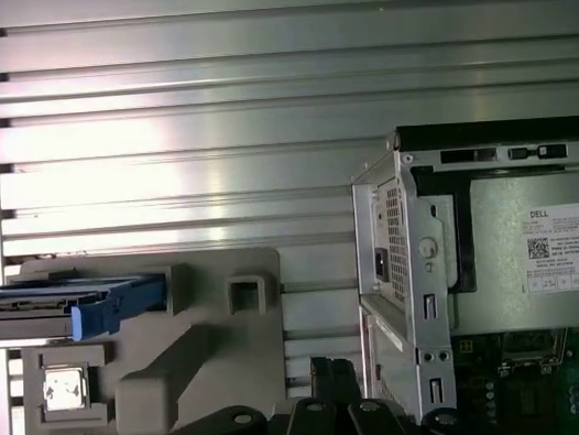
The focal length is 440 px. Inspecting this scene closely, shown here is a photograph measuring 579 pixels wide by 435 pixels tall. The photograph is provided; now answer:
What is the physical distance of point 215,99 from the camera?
378mm

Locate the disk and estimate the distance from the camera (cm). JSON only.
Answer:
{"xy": [12, 306], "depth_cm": 21.8}

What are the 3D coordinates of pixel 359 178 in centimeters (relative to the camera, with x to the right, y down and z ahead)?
(5.4, -3.0, 33.4)

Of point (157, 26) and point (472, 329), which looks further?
point (157, 26)

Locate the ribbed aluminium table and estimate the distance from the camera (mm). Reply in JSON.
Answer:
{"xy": [222, 110], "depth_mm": 377}

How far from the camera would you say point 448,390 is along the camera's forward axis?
194 millimetres

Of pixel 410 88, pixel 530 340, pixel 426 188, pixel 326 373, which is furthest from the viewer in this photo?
pixel 410 88

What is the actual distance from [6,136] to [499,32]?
441 millimetres

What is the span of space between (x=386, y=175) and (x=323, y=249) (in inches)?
4.45

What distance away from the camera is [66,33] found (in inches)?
15.05

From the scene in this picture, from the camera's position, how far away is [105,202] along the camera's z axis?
37.7 cm

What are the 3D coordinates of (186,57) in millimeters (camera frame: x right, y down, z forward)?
(-90, -139, 380)

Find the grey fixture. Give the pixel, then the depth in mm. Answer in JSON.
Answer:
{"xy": [205, 347], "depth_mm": 353}

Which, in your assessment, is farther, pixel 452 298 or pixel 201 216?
pixel 201 216

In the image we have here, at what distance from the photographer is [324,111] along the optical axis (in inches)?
14.79

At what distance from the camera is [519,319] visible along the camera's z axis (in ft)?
0.689

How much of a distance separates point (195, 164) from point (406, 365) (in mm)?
245

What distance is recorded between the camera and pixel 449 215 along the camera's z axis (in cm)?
19.9

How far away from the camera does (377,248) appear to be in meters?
0.337

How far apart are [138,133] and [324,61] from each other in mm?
173
